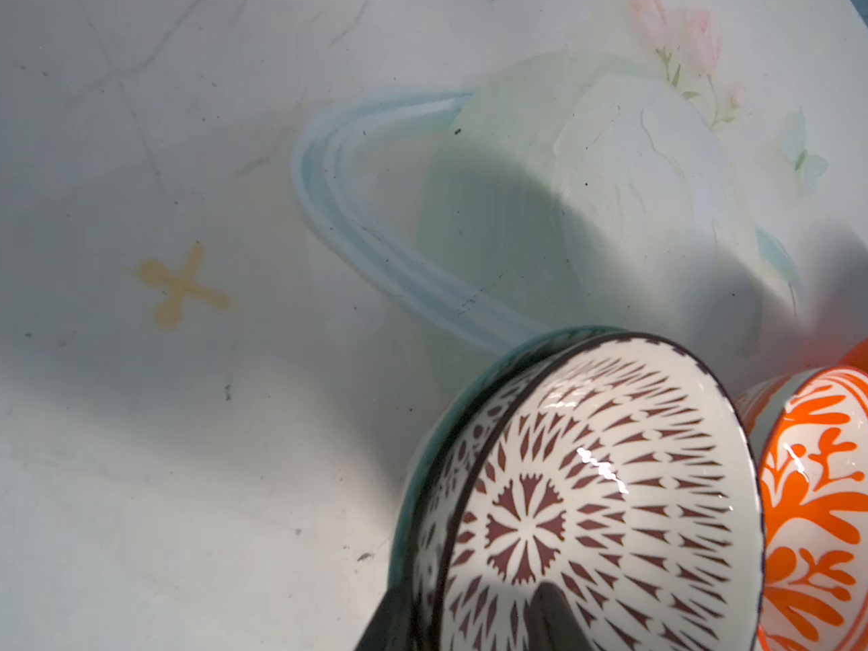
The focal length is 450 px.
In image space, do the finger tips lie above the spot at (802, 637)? yes
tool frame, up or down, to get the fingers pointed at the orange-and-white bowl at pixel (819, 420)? down
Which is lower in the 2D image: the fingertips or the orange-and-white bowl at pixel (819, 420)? the fingertips
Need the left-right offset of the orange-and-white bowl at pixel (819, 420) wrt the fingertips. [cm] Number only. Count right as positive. 15.2
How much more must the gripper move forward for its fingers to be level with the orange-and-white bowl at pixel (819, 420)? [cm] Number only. 9.7
